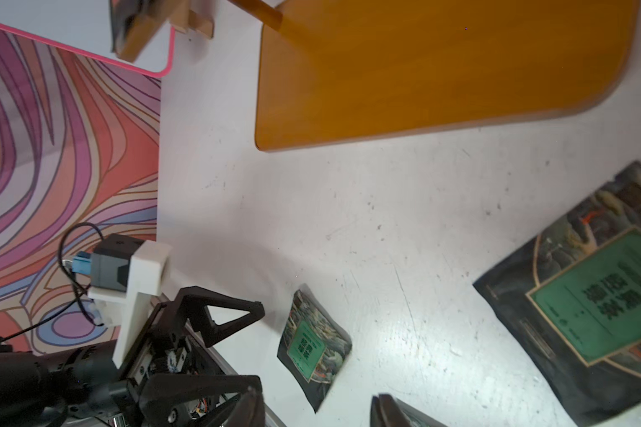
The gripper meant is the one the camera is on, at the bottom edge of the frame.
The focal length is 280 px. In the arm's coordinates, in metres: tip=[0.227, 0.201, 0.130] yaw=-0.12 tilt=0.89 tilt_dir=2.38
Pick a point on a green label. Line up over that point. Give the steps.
Green label: at (627, 291)
Where the gripper would land: (456, 339)
Error right in the picture ≈ 0.075 m
Error up in the picture ≈ 0.036 m
Picture right, in the arm's axes = (cos(yaw), sin(yaw)) = (cos(-0.12), sin(-0.12)) = (0.993, -0.120)
Picture up, in the arm's axes = (-sin(yaw), cos(yaw)) = (0.120, 0.993)
Move = error right × picture right + error up × picture up = 0.075 × (0.993, -0.120) + 0.036 × (0.120, 0.993) = (0.079, 0.027) m
Target = tip + move = (0.227, 0.201) + (0.079, 0.027) = (0.306, 0.228) m
Distance to move = √(0.079² + 0.027²) = 0.083 m
Already lined up (within 0.02 m)? 0.083 ≥ 0.02, so no
